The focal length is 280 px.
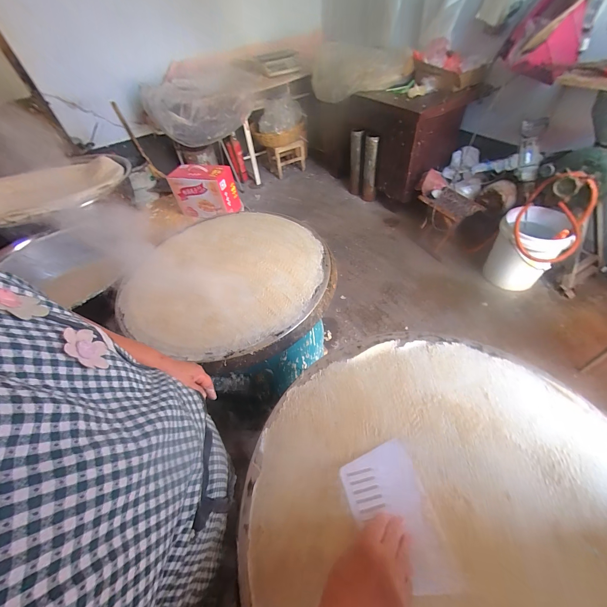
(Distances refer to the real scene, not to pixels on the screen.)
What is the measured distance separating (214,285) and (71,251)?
84.9 centimetres

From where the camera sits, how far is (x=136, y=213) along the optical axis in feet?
4.136

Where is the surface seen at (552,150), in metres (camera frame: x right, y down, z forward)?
(1.233, -0.756, 1.374)

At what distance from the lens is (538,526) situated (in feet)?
1.248

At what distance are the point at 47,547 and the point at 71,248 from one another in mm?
1389

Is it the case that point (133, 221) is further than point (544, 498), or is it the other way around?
point (133, 221)

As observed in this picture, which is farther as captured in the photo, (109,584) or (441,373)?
(441,373)

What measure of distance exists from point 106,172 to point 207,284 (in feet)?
4.042

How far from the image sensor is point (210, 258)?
85.3 centimetres

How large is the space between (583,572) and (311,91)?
8.903ft

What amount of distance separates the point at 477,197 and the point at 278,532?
1962mm

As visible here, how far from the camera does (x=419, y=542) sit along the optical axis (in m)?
0.379

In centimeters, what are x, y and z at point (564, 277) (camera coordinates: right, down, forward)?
(143.7, -14.5, 152.3)

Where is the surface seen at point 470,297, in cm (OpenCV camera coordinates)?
(96.1, -3.4, 159.1)

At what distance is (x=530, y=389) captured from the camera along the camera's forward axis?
20.06 inches

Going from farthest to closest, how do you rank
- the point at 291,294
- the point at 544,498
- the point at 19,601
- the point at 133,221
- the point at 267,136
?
the point at 267,136, the point at 133,221, the point at 291,294, the point at 544,498, the point at 19,601

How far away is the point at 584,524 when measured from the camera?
377mm

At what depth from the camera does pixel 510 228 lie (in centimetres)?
147.9

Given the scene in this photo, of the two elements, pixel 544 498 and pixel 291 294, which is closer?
pixel 544 498

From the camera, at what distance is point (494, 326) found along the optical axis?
1.463 m

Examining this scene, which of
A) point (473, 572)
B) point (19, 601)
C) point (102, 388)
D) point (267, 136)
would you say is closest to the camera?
point (19, 601)

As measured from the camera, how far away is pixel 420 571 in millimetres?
359

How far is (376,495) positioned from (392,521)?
1.38 inches
